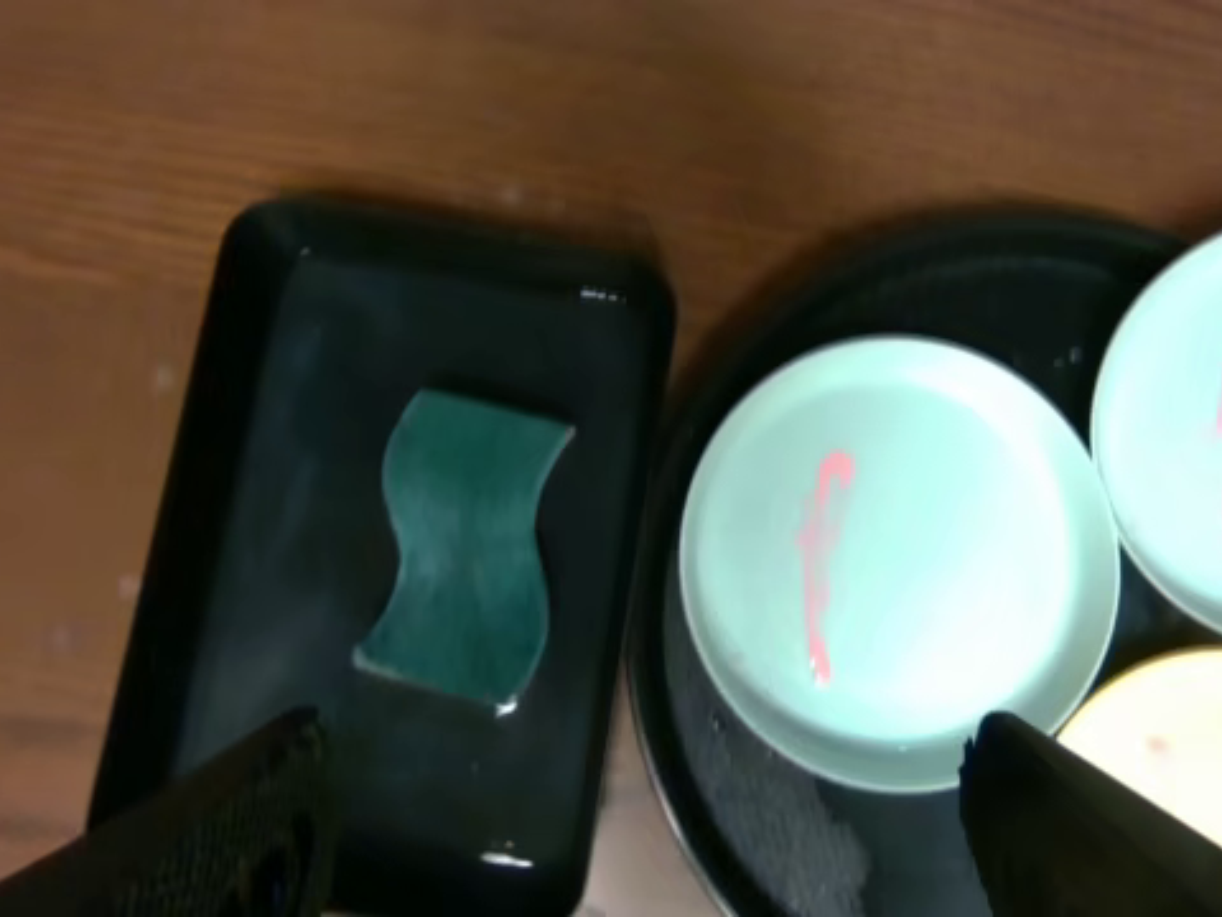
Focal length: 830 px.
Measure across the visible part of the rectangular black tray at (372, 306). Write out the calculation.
Real size: about 18.8 cm
Opposite edges: (158, 522), (624, 607)
Apparent size = sqrt((624 - 158)^2 + (607 - 522)^2) = 474 px
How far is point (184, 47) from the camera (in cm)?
38.6
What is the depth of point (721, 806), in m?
0.346
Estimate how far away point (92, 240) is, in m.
0.373
